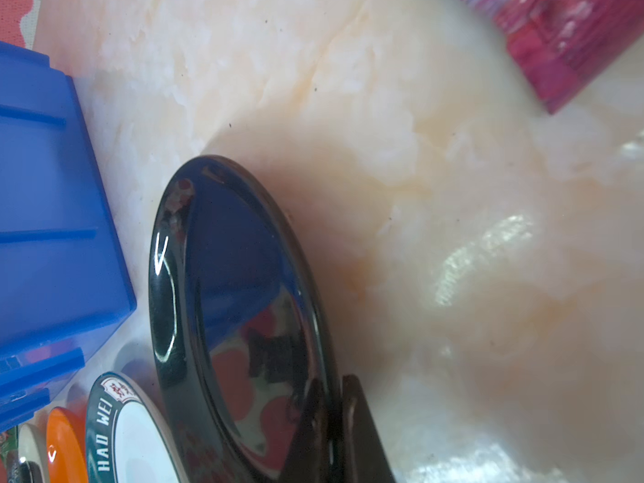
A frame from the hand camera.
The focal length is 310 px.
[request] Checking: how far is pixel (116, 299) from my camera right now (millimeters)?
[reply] 225 mm
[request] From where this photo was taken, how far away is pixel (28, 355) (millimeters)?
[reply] 215 mm
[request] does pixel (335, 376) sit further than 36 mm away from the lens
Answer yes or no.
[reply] Yes
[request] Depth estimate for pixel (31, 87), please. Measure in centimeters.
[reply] 24.2 cm
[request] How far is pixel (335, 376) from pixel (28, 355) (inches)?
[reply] 9.4 in
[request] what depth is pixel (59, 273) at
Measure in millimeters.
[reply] 206 mm
